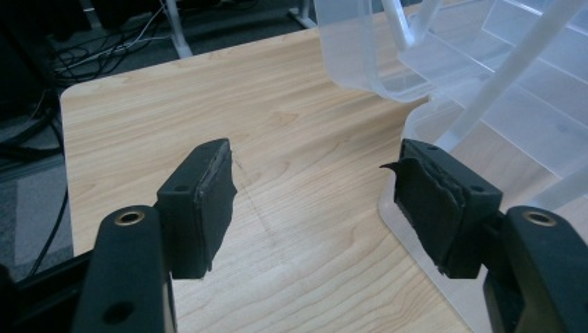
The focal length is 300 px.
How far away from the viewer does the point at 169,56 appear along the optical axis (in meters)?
1.604

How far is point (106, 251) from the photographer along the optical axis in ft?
0.197

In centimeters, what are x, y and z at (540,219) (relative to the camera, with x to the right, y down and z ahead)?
(5.8, 1.2, 7.0)

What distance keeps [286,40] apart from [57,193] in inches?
42.43

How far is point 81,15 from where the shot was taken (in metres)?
1.654

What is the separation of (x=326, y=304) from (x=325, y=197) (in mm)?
99

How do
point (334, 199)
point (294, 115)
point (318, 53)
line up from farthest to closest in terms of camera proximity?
point (318, 53) → point (294, 115) → point (334, 199)

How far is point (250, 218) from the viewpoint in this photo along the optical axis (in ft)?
0.915

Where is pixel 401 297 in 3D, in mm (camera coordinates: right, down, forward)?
(85, 104, 238)

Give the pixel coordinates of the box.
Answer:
(486, 89)

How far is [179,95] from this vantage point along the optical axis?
387 mm

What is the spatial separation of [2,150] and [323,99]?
128.4 cm

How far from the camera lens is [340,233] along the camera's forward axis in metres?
0.272

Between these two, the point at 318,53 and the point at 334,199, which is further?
the point at 318,53

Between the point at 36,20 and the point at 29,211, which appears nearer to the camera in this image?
the point at 29,211

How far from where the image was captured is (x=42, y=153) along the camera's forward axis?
1139 mm

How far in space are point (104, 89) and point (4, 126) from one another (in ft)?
4.002

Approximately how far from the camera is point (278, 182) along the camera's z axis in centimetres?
30.6
